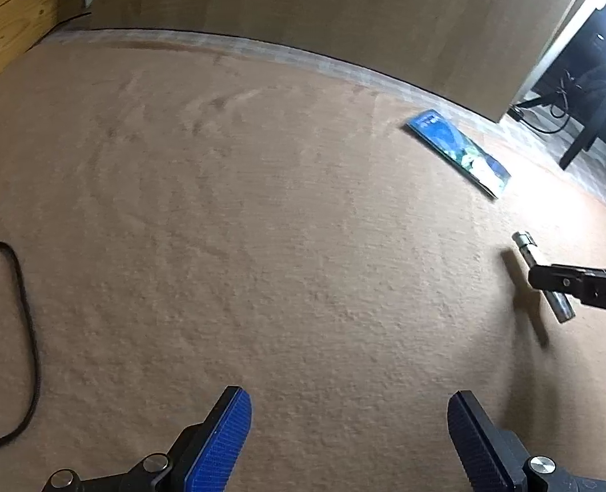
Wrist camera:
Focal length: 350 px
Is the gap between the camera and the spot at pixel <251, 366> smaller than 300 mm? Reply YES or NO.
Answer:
YES
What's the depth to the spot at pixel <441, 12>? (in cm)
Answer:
30.6 cm
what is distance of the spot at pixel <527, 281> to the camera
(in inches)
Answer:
9.5 in
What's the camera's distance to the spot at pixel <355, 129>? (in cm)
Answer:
29.0 cm
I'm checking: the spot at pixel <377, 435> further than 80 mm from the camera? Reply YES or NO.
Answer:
YES
